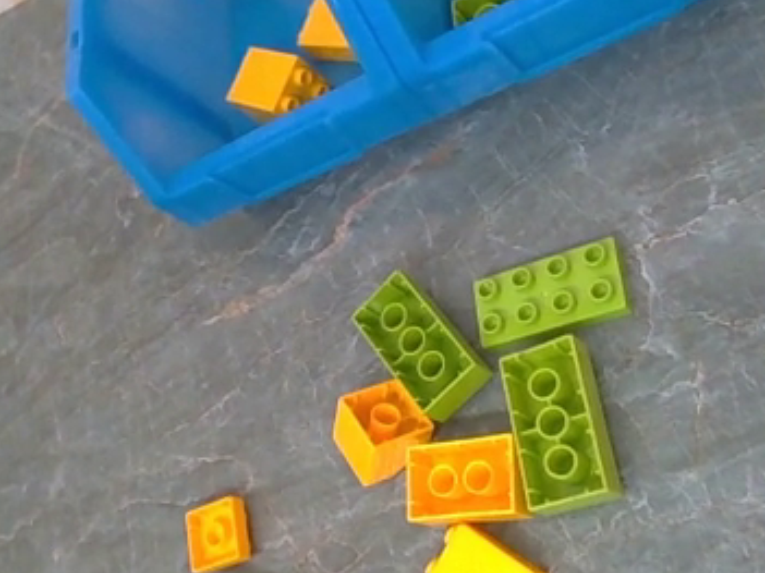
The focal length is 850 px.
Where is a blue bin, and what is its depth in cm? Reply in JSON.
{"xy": [166, 18], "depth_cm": 47.4}
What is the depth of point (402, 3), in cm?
35.6
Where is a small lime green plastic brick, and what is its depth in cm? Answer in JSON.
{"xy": [574, 286], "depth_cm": 35.2}
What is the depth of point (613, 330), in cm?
34.7
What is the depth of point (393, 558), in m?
0.38
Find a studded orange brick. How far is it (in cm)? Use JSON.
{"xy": [216, 526], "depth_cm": 42.8}
